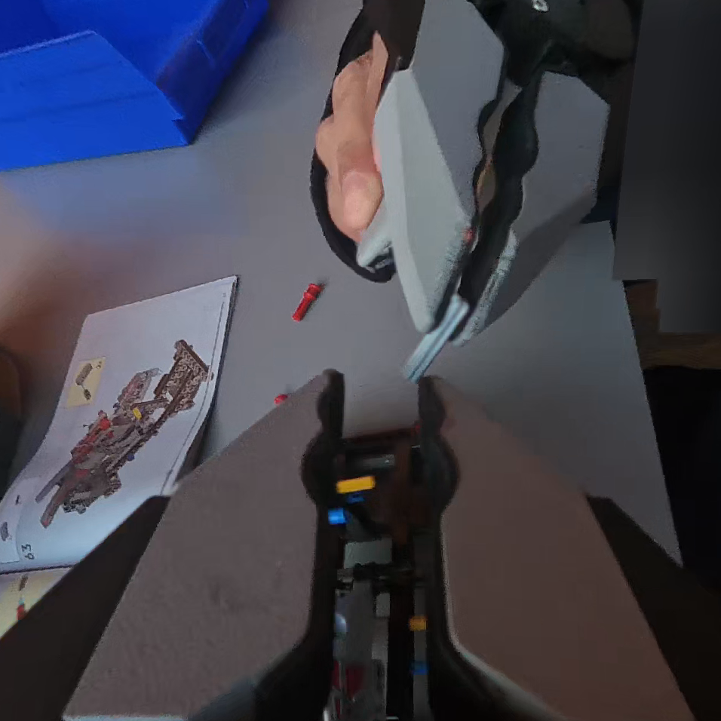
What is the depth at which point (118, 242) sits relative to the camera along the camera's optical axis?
49.8cm

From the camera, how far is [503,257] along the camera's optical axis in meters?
0.138

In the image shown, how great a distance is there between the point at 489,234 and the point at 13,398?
39.1 centimetres

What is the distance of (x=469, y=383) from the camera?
0.300 metres

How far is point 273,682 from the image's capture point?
6.5 centimetres

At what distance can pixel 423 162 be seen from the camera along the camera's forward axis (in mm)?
144

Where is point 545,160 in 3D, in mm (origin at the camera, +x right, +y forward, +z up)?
(48, 160, 49)

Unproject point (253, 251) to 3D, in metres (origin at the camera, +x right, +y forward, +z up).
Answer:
(-0.070, 0.426, 0.069)

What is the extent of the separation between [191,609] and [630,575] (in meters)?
0.058

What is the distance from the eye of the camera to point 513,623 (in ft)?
0.230

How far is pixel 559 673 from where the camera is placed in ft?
0.210

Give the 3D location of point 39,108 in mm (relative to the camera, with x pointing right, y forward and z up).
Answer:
(-260, 540, 200)

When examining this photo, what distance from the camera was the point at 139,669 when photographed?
66 millimetres

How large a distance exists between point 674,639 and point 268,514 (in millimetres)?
57

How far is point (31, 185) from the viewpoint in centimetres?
60.9

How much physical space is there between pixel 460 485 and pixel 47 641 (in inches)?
2.38
